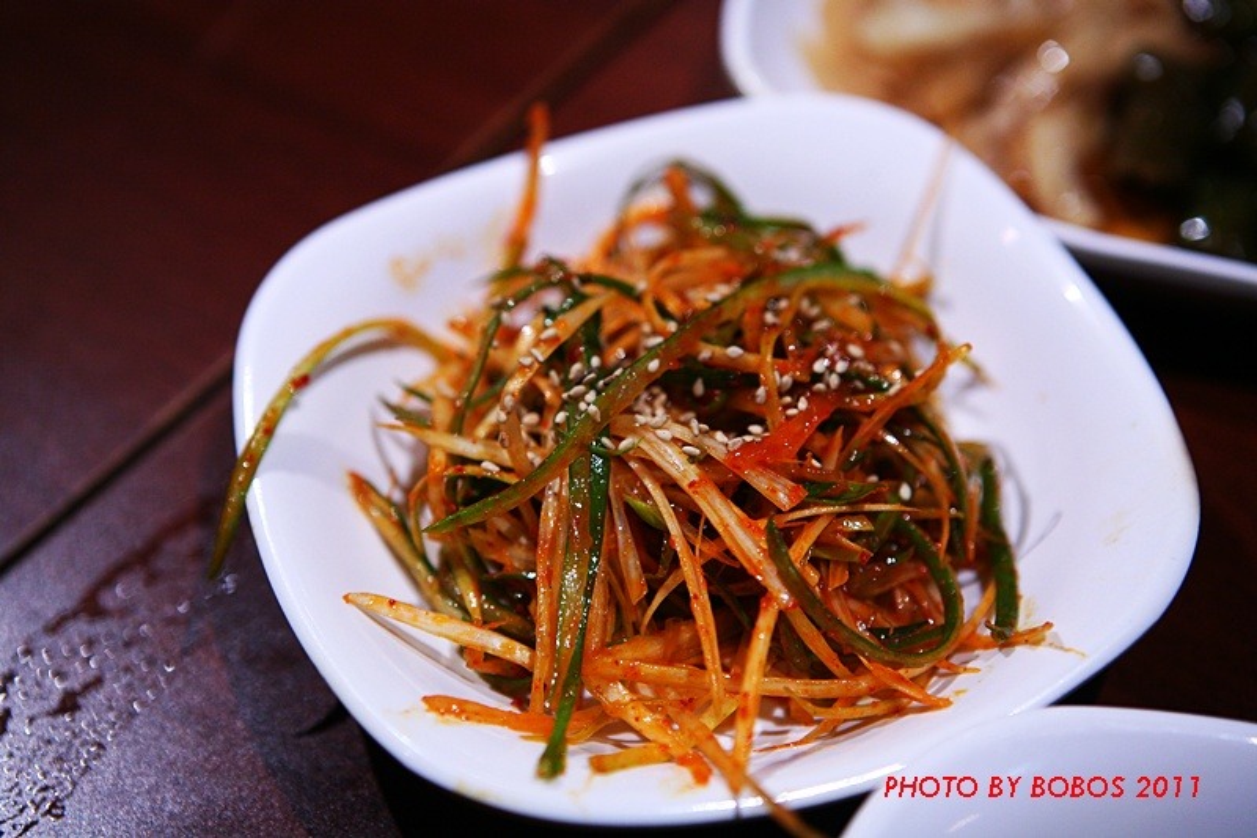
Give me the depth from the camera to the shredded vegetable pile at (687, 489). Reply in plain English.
Depth: 7.2 in.
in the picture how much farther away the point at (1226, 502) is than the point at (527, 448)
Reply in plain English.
By about 1.4 in.
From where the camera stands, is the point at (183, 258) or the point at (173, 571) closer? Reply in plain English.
Pretty sure it's the point at (173, 571).
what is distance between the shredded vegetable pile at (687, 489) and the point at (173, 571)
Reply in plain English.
Somewhere around 3.4 in.
